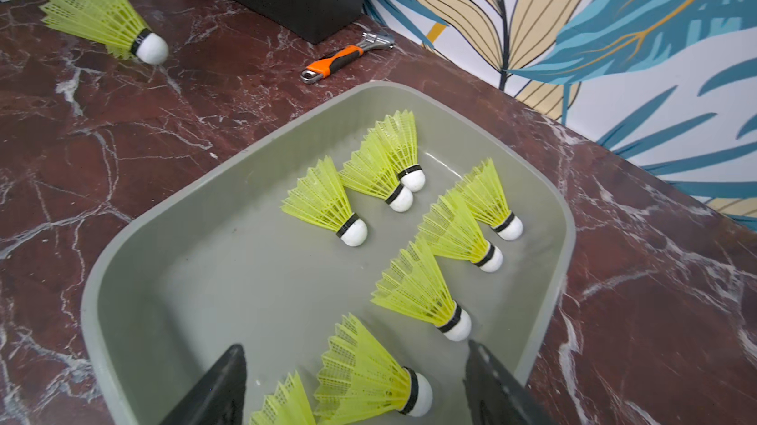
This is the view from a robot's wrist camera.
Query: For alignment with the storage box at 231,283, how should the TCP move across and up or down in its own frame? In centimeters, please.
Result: 10.6 centimetres left, 9.8 centimetres down
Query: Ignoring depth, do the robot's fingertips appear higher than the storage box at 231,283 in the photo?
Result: No
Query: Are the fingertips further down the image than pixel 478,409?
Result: No
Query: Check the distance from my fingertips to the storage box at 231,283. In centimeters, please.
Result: Roughly 19.7 centimetres
